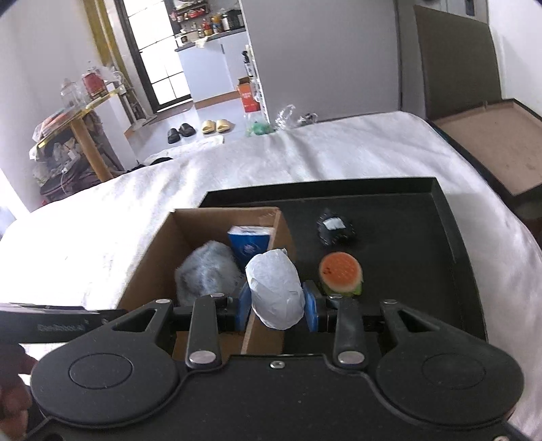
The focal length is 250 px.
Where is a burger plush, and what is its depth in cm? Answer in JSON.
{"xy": [340, 272], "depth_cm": 28.2}
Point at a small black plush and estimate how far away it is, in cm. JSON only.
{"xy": [336, 226], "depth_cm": 34.9}
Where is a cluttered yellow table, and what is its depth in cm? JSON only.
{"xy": [82, 132], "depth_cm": 90.4}
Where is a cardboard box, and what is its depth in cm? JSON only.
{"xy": [152, 251], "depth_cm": 27.6}
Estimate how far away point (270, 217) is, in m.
0.29
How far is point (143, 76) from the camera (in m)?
2.50
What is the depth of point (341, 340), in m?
0.07
